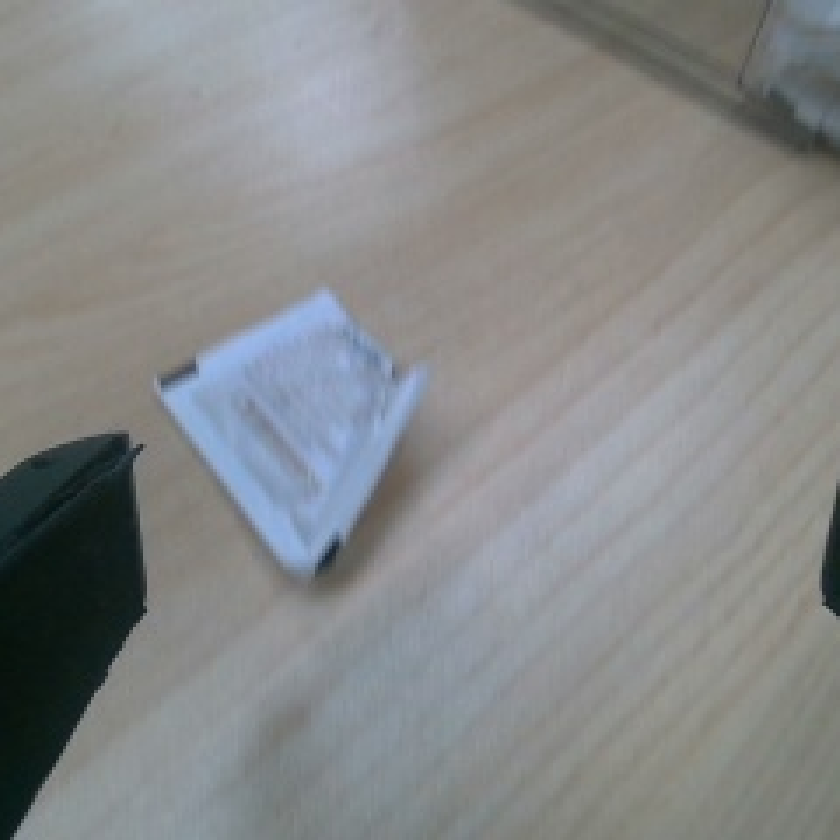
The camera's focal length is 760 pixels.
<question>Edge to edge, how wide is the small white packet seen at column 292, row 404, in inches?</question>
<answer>1.8 in</answer>
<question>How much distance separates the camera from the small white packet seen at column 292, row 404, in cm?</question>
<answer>17.2 cm</answer>
